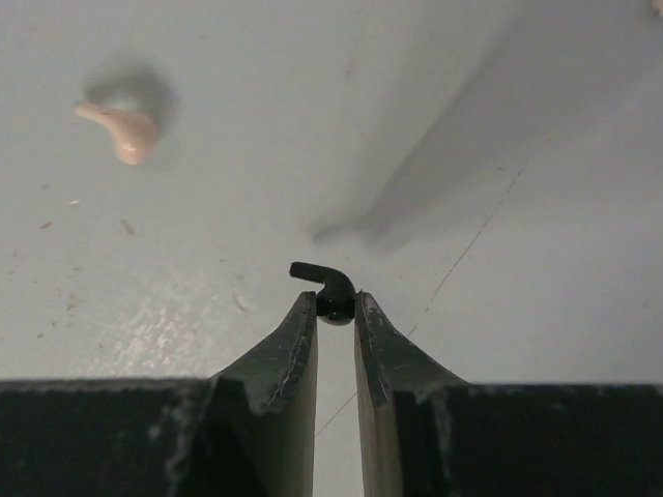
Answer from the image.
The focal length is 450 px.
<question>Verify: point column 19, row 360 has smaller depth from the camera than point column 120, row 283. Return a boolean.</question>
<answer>false</answer>
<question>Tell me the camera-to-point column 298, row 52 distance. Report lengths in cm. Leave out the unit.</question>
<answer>14.3</answer>
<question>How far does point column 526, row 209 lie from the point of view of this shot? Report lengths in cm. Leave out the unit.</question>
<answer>15.2</answer>
